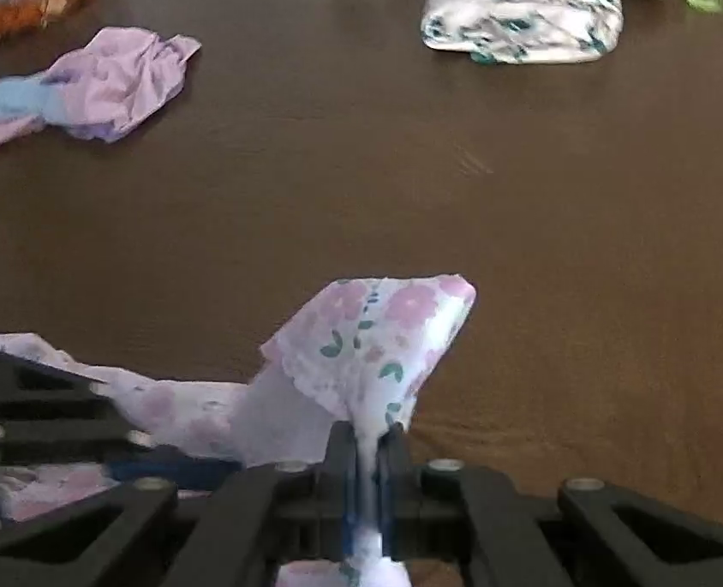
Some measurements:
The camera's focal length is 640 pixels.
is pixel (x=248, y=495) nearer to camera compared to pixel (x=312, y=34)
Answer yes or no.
Yes.
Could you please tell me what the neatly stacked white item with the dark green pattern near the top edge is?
It is a folded piece of patterned fabric.
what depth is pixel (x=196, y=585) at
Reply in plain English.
From the lens, pixel (x=196, y=585) is about 6.4 cm away.
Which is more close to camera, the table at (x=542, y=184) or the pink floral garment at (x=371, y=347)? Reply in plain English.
The nearer to the camera, of the table at (x=542, y=184) and the pink floral garment at (x=371, y=347), is the pink floral garment.
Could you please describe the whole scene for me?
A dark gripper is pinching a white fabric item printed with pink flowers and green leaves above a brown wooden-looking surface. A crumpled lilac and light blue cloth lies at the upper left, and a folded white cloth with a green leafy pattern sits near the top. Small parts of other orange-brown and bright green items show at the top corners.
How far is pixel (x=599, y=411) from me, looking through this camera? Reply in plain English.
The camera sees pixel (x=599, y=411) at a depth of 27.5 cm.
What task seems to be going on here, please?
The gripper seems to be handling cloth items, possibly to fold or sort them.
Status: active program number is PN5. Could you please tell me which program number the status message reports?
PN5
